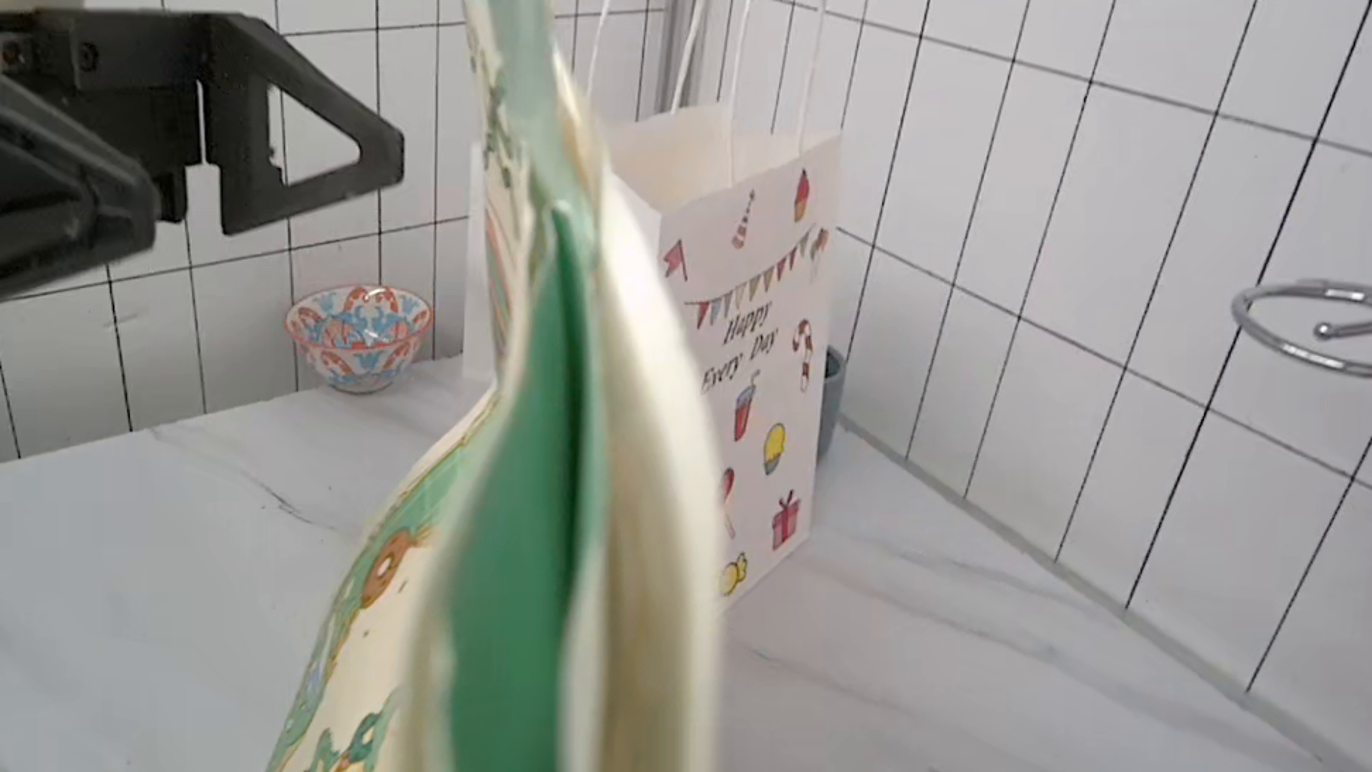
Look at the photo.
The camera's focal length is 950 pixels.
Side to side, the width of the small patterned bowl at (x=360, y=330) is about 3.9 inches.
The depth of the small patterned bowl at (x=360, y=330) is 31.2 inches.
